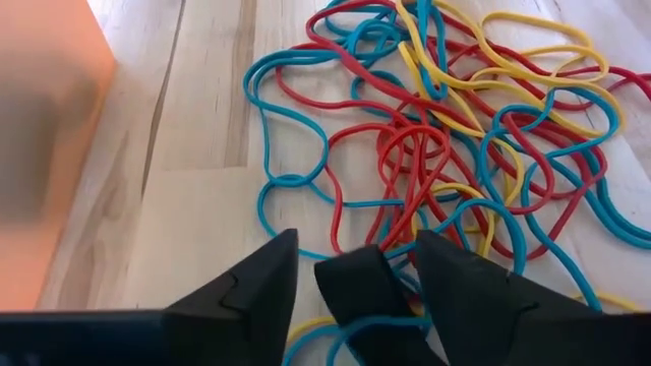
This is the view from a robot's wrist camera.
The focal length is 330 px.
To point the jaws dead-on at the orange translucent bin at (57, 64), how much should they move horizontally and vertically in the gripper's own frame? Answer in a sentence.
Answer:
The gripper should go 12.1 centimeters to the left and 5.7 centimeters up.
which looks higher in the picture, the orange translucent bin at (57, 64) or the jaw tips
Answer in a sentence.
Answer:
The orange translucent bin at (57, 64) is higher in the picture.
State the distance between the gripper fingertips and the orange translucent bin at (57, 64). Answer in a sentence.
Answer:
The orange translucent bin at (57, 64) lies roughly 14.1 centimeters from the fingertips.
